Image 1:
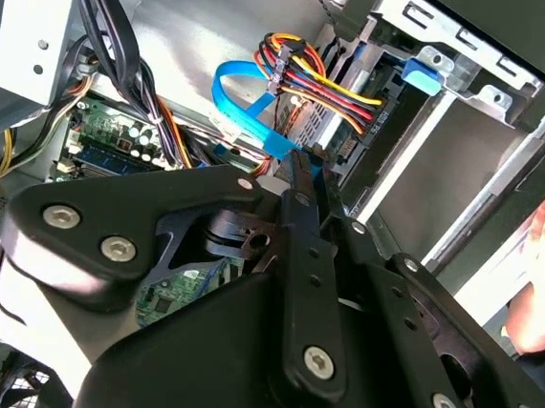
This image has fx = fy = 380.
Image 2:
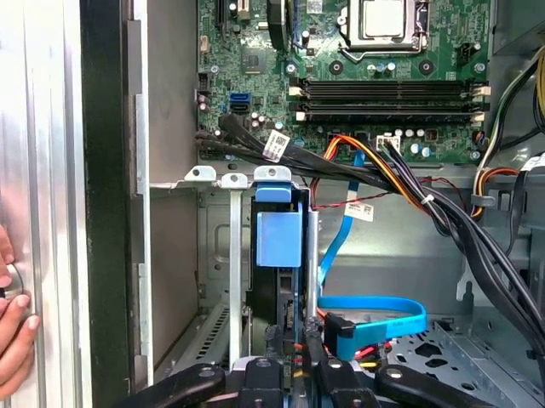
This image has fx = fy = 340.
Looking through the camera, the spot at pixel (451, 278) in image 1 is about 7.8 inches away.
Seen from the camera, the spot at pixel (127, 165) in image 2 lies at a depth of 5.8 inches.
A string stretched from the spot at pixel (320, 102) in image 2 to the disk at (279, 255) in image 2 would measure 6.7 inches.
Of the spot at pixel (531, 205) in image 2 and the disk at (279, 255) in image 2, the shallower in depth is the disk at (279, 255) in image 2.
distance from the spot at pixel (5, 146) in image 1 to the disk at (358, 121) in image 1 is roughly 10.4 inches
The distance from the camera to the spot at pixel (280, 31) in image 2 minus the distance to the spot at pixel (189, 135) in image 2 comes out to -1.8 inches.
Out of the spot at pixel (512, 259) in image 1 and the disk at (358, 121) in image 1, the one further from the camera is the spot at pixel (512, 259) in image 1.
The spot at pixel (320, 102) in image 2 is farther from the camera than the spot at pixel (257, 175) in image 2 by 4.9 inches.
